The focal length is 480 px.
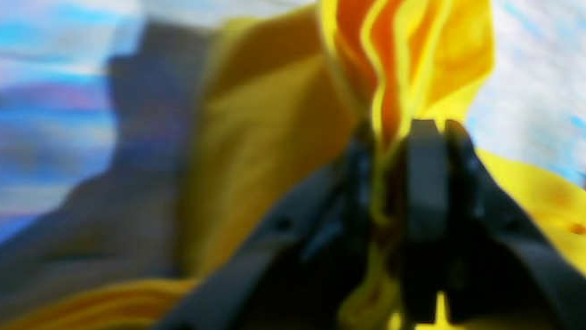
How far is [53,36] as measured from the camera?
0.166m

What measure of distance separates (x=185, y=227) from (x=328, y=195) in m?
0.105

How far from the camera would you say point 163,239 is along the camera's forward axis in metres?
0.186

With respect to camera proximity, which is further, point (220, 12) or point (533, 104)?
point (533, 104)

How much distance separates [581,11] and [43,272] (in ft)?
1.344

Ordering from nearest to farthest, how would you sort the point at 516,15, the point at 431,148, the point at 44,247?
the point at 431,148 < the point at 44,247 < the point at 516,15

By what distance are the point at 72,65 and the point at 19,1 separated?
2.1cm

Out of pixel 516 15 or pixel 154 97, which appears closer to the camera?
pixel 154 97

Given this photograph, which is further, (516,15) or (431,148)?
(516,15)

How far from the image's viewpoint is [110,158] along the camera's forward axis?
176 millimetres

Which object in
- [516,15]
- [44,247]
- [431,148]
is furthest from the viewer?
[516,15]

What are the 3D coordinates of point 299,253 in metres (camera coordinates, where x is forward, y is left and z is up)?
(0.083, -0.001, -0.015)

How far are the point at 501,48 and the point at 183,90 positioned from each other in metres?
0.220

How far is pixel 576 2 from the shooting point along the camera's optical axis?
0.362 m

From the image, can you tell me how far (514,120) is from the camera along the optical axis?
1.058 ft

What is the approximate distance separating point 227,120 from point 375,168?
92mm

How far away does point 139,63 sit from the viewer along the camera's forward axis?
7.07 inches

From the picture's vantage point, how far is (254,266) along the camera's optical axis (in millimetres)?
80

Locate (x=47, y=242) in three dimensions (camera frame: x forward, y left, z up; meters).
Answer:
(0.167, 0.072, -0.024)

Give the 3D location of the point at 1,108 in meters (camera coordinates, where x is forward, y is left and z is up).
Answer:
(0.160, 0.080, 0.016)

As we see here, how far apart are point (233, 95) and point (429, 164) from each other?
4.23 inches

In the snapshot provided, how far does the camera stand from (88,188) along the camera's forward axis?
0.173 meters

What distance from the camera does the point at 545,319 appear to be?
0.061m
